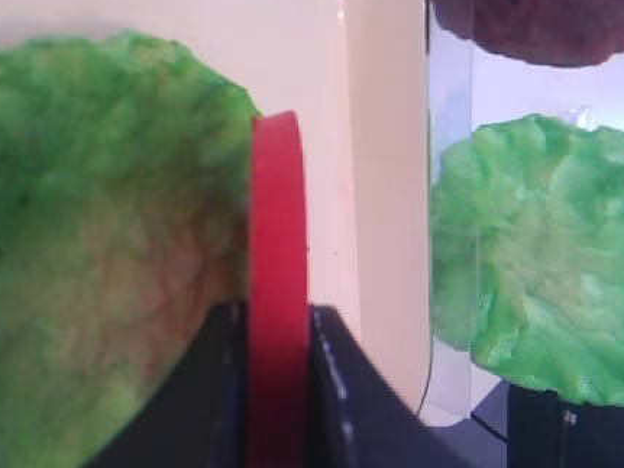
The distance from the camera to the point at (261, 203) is 0.106 meters.
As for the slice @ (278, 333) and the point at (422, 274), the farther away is the point at (422, 274).
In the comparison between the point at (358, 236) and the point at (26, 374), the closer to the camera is the point at (26, 374).
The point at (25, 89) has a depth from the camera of 0.119 meters.
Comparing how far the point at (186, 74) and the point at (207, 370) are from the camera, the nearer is the point at (207, 370).
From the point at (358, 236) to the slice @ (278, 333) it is 0.162 meters.
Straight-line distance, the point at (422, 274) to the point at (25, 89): 0.173 meters.
